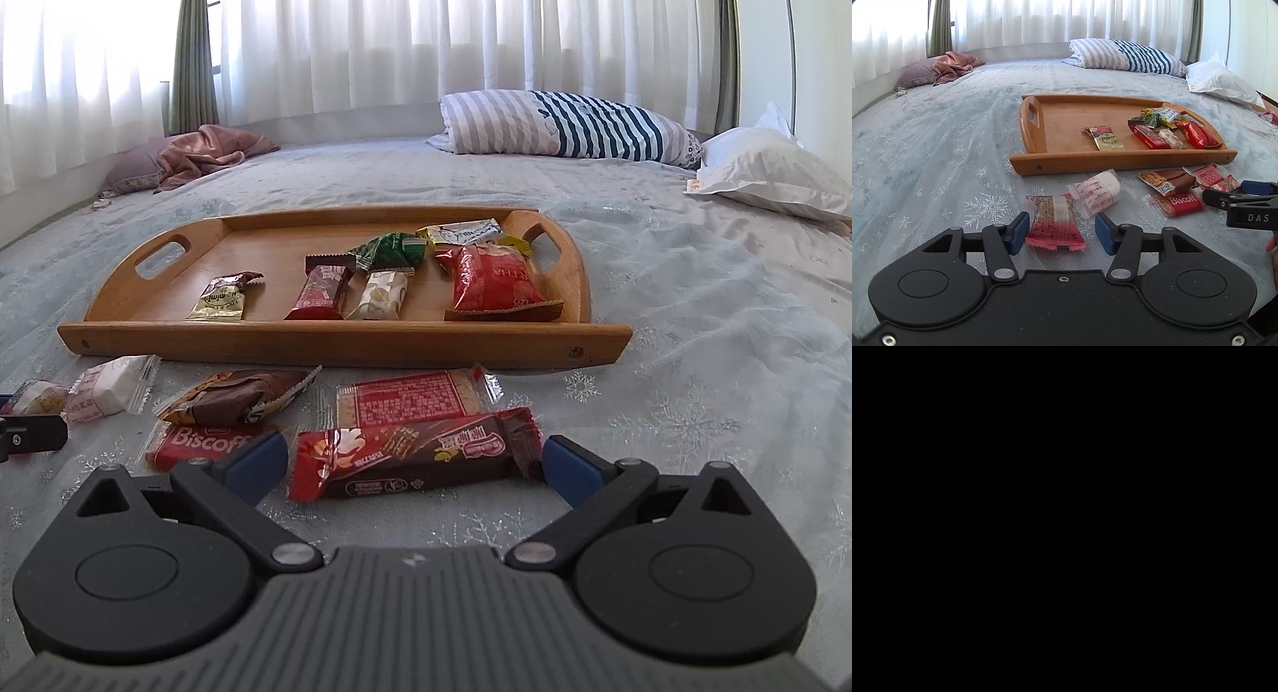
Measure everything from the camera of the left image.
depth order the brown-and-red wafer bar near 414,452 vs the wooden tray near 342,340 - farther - the wooden tray
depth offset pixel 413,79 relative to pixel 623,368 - 1.184 meters
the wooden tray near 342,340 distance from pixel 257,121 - 1.740 meters
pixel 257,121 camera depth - 1.481 meters
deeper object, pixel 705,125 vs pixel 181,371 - pixel 705,125
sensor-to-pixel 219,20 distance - 1.190 meters
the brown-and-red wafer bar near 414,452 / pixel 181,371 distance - 0.153 meters
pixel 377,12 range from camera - 1.229 meters
